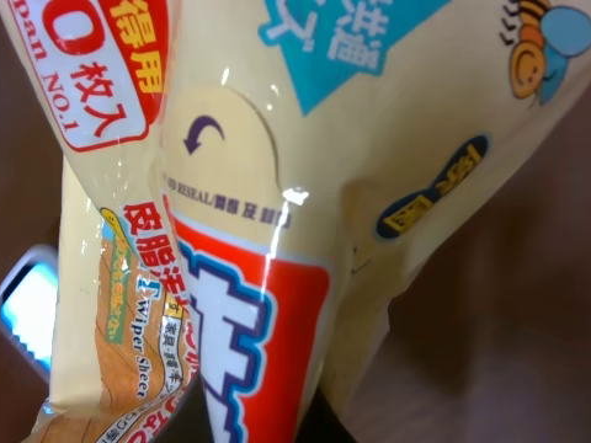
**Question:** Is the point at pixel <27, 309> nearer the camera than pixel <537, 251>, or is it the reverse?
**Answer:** pixel <537, 251>

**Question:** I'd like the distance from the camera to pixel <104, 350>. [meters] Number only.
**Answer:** 0.120

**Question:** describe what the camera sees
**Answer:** A crinkled beige plastic package with Japanese text and red labels fills most of the view above dark gripper tips, with a dark brown surface and a glowing bluish-white object behind it.

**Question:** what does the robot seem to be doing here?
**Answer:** handling a plastic package

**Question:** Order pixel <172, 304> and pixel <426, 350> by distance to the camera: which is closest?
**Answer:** pixel <172, 304>

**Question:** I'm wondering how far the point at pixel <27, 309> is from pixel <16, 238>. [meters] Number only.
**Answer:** 0.083

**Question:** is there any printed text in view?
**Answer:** yes, there is

